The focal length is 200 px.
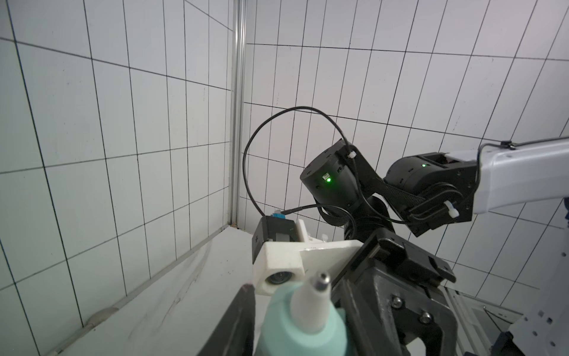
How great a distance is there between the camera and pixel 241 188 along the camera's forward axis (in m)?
0.756

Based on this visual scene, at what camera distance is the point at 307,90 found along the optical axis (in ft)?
1.993

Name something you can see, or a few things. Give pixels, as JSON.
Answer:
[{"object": "nozzle", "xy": [317, 284]}]

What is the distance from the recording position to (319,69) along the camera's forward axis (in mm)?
583

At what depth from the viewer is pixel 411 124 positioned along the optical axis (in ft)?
1.763

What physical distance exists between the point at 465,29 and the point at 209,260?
844 millimetres

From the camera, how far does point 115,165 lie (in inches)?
15.55

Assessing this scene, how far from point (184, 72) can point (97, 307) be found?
52.2cm

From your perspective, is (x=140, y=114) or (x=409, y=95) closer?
(x=140, y=114)

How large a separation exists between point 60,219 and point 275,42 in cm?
62.8

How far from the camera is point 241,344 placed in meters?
0.073

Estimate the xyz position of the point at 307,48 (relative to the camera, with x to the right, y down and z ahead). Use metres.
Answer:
(0.045, -0.355, 0.582)

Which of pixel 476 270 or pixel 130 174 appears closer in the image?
pixel 130 174

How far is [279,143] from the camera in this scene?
67.3cm

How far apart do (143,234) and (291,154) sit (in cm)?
45.3

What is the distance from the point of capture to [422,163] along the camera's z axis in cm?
21.2

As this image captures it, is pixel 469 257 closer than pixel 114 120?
No

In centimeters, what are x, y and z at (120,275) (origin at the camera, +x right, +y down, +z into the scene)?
(-38.6, 20.3, 44.5)
